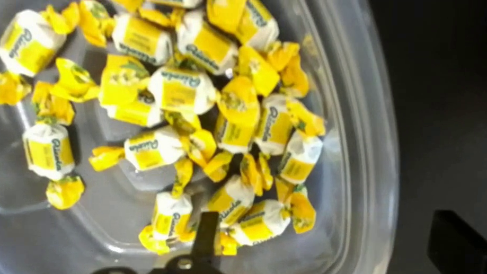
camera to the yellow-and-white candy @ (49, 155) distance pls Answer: Around 17 cm.
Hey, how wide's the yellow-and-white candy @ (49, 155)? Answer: Around 2 cm.
